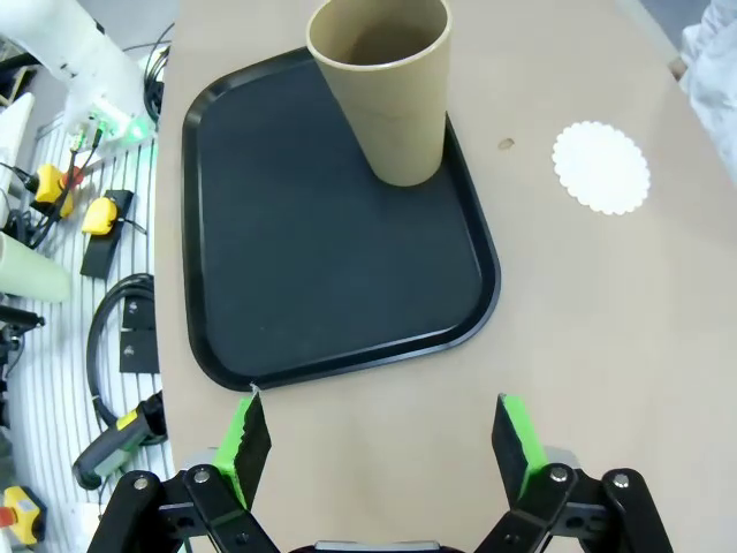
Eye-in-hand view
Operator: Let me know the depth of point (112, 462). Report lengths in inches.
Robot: approximately 17.6 in
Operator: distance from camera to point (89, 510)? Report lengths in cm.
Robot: approximately 46.8 cm
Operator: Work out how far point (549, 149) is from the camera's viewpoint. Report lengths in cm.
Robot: approximately 34.0 cm
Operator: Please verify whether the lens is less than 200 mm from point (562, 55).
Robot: no
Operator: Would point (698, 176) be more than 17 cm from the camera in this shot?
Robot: yes
